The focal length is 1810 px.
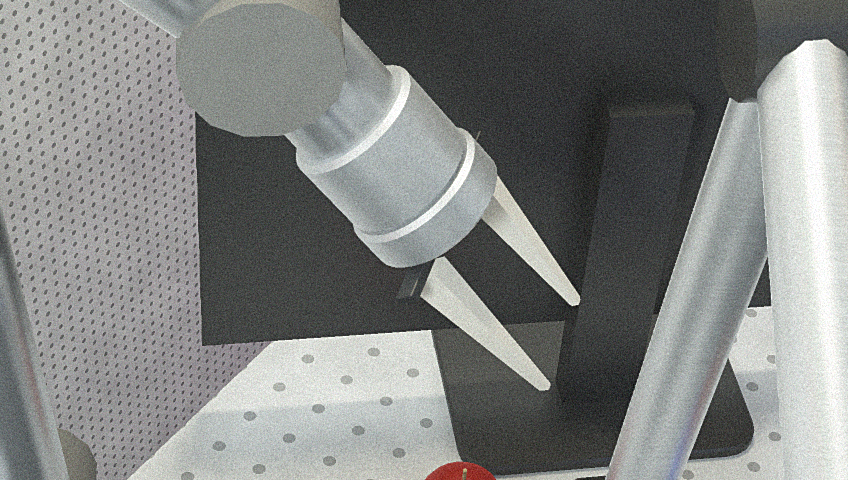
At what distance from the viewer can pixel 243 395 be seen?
1.326 m

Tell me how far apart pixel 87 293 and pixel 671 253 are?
57.8cm

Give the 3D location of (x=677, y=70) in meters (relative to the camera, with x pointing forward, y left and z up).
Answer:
(1.159, -0.162, 0.109)

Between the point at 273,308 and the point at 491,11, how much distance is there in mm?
277

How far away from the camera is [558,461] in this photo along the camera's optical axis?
128.5 cm

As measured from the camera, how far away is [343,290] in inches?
49.09

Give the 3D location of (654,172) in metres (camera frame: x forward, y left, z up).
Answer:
(1.181, -0.150, 0.044)

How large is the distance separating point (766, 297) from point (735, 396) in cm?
8.0

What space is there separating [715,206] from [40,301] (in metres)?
0.826

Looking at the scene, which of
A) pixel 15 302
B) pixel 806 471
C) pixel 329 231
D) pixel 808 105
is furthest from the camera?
pixel 329 231

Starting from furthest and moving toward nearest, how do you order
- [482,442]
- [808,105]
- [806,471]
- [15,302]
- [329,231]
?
1. [482,442]
2. [329,231]
3. [15,302]
4. [808,105]
5. [806,471]

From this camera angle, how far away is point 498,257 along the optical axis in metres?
1.249

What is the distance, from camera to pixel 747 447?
1.316m

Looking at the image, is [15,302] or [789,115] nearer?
[789,115]

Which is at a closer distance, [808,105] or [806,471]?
[806,471]

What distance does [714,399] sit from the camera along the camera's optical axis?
1.339 m

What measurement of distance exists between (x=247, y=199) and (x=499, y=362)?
0.894 feet

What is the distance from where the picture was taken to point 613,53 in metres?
1.141

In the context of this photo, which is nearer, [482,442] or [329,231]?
[329,231]

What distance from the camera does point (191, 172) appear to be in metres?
1.670

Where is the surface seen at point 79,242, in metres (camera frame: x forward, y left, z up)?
(1.558, 0.297, -0.002)

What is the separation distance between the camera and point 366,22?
3.592 ft

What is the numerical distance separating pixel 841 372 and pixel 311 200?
557 mm
